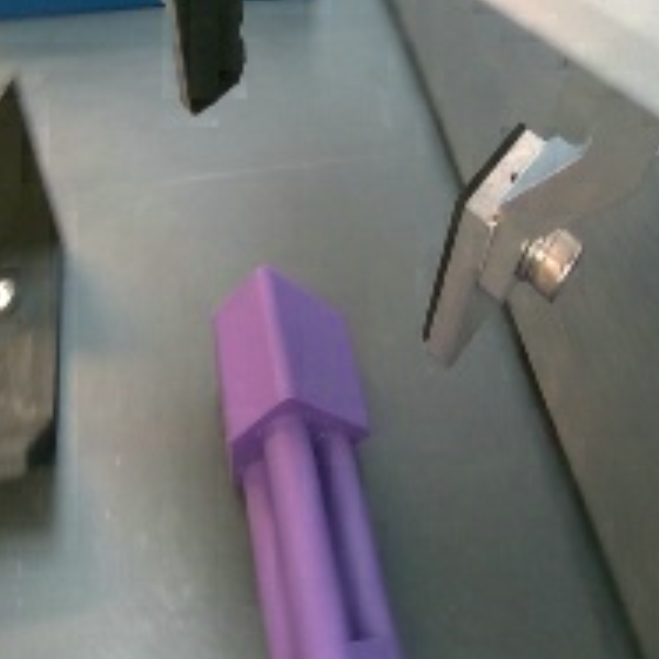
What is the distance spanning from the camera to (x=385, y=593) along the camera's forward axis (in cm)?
18.9

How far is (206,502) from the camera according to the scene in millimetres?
214

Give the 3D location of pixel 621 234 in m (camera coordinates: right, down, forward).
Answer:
(0.122, -0.030, 0.236)

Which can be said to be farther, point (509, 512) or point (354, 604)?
point (509, 512)

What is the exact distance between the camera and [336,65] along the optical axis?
1.122 feet

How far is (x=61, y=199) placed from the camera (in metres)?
0.27

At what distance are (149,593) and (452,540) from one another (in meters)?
0.12

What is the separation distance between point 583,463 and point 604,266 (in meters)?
0.06

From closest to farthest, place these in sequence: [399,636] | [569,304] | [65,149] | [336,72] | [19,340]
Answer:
1. [399,636]
2. [19,340]
3. [569,304]
4. [65,149]
5. [336,72]

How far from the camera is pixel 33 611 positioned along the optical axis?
0.19 m

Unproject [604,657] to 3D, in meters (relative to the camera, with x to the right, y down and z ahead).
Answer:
(0.099, 0.089, 0.209)

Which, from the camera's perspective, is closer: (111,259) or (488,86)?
(111,259)

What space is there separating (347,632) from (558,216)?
11.0 cm

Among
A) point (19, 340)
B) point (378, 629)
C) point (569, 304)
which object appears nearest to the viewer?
point (378, 629)

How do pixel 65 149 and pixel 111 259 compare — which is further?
pixel 65 149

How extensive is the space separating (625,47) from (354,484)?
0.492 ft

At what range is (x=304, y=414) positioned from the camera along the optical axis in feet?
0.61

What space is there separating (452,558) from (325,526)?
6.7cm

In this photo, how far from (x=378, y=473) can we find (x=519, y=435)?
65 millimetres

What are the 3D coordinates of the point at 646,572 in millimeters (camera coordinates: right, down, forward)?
(114, 65, 207)

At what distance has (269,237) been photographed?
0.28 metres

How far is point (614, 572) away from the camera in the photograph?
0.701 ft

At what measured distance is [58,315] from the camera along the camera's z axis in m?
0.24
